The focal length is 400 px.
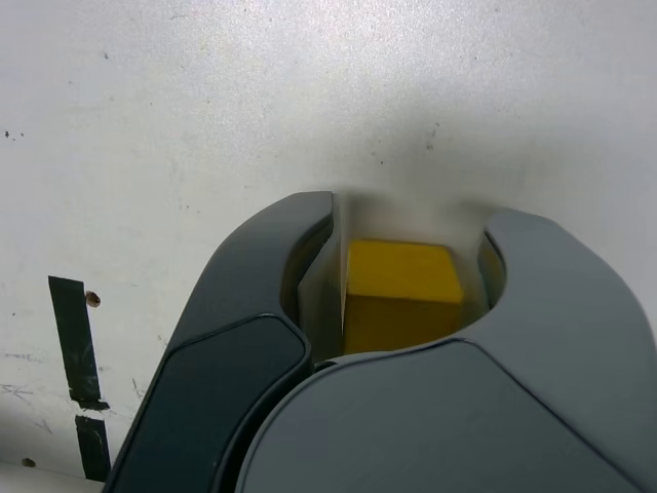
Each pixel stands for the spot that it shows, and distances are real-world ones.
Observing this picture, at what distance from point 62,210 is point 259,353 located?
166mm

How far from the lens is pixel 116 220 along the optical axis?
0.184 m

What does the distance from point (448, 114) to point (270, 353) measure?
0.113 metres

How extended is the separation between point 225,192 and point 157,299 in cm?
7.1

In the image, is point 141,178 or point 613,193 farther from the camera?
point 141,178

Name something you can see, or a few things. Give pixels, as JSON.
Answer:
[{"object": "yellow cube", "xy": [399, 293]}]

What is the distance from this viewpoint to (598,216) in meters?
0.149

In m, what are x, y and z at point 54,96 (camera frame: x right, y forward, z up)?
(-0.114, 0.166, 0.063)

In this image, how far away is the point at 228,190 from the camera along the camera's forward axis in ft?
0.556

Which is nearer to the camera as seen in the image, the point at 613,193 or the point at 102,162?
the point at 613,193

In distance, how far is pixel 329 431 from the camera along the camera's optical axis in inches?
2.18

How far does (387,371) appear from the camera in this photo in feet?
0.206

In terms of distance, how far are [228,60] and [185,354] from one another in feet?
0.391

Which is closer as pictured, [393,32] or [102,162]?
[393,32]

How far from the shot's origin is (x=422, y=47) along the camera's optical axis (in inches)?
5.41

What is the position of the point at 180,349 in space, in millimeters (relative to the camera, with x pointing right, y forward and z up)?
(-26, 72, -19)

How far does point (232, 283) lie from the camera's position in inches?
3.35

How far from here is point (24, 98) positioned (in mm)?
169
